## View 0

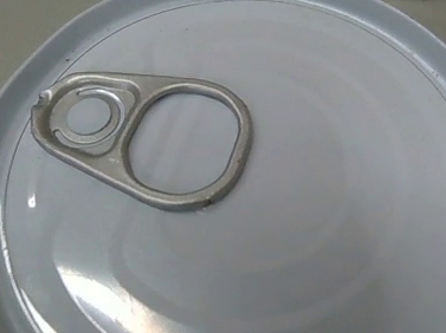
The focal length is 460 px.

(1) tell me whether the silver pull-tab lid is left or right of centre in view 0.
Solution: Left.
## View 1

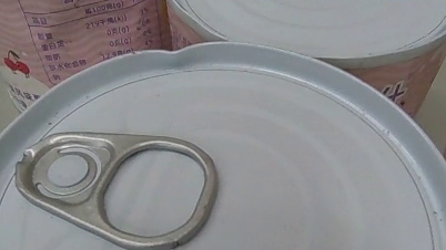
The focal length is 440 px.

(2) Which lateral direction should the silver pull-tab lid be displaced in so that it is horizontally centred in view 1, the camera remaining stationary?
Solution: Right.
